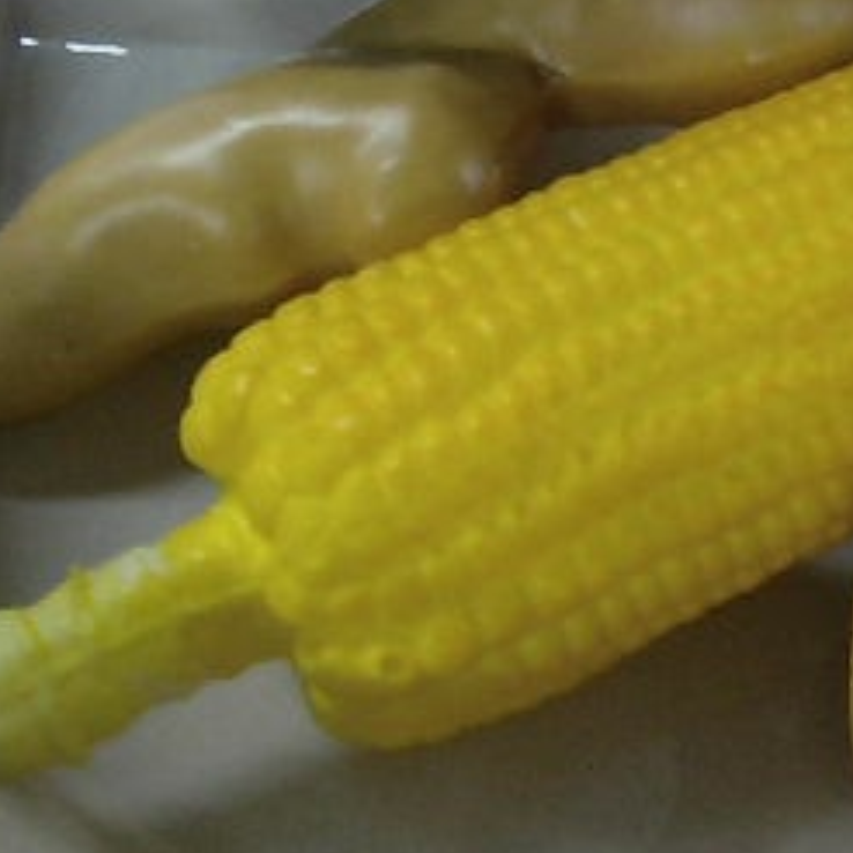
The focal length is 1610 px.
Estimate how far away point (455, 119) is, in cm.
19.1
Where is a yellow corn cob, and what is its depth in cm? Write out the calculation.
Position in the image: (573, 421)
Opposite edges: (630, 157), (808, 552)
Size in pixels = sqrt((808 - 630)**2 + (552 - 157)**2) = 433 px
Real size ~ 4.7 cm
Depth = focal length * real size / size in pixels = 1610 * 4.7 / 433 = 17.5 cm
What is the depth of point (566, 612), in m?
0.162
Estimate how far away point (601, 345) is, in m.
0.163
